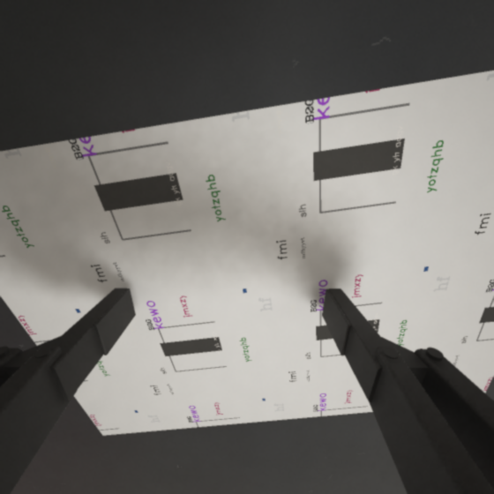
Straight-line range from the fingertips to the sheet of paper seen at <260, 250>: 34 mm.
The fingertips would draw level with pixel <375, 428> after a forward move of 11 mm.
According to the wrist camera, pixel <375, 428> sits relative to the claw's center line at 131 mm down.
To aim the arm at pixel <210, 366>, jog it 14 mm left and 57 mm down.
